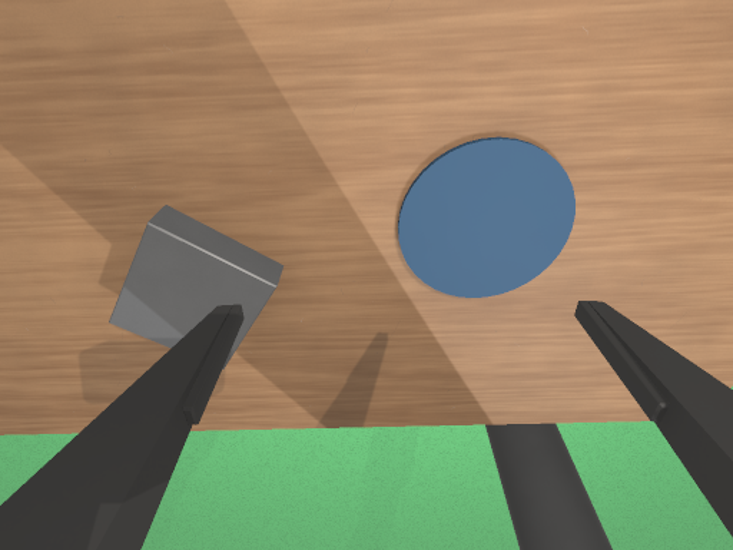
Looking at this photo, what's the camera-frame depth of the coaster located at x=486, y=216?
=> Somewhere near 213 mm.
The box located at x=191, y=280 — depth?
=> Approximately 213 mm.
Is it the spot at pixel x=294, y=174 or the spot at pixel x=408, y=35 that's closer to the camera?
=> The spot at pixel x=408, y=35, it seems.
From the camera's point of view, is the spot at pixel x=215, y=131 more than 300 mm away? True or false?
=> false
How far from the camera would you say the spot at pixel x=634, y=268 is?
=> The depth is 235 mm.
